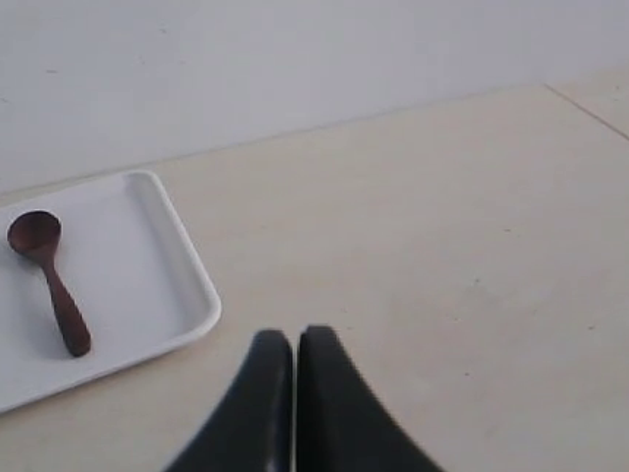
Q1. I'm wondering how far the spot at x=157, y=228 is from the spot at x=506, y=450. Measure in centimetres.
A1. 32.6

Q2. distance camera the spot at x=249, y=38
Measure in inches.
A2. 25.3

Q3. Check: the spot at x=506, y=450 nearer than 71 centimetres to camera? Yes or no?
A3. yes

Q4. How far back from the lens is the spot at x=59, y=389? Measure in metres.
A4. 0.423

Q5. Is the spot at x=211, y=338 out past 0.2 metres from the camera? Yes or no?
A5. yes

